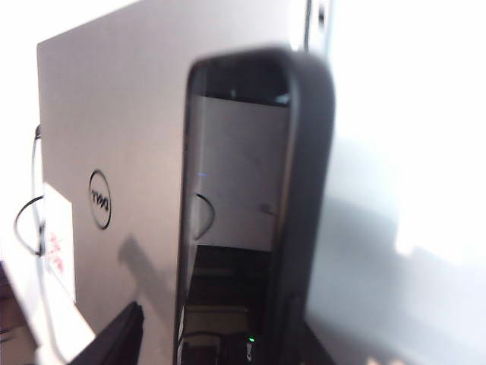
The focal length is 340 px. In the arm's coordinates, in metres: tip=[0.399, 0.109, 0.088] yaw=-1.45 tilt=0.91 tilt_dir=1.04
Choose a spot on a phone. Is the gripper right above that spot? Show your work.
Phone: pixel (243, 191)
Where the gripper would land: (280, 291)
Offset right in the image ≈ -0.019 m
Offset up in the image ≈ 0.032 m
Image right, in the arm's axes = (cos(yaw), sin(yaw)) = (cos(-1.45), sin(-1.45)) = (0.121, -0.993)
Image up, in the arm's axes = (-sin(yaw), cos(yaw)) = (0.993, 0.121)
Move = offset right × image right + offset up × image up = -0.019 × (0.121, -0.993) + 0.032 × (0.993, 0.121) = (0.029, 0.023) m
Target = tip + move = (0.399, 0.109) + (0.029, 0.023) = (0.428, 0.132) m
Length of the move = √(0.029² + 0.023²) = 0.037 m
Lined up (within 0.02 m)? 0.037 ≥ 0.02, so no
